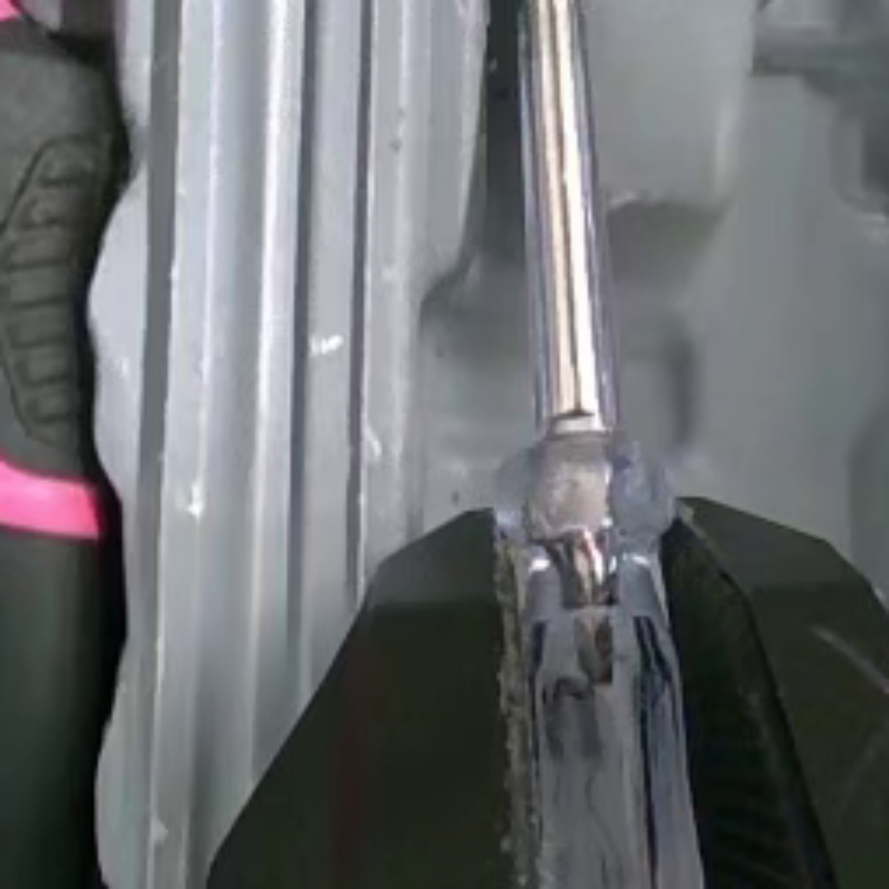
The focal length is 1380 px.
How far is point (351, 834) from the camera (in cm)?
6.6
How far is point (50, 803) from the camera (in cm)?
10.3
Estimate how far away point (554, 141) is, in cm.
10.6
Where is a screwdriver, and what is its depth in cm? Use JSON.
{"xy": [586, 491], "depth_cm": 9.6}
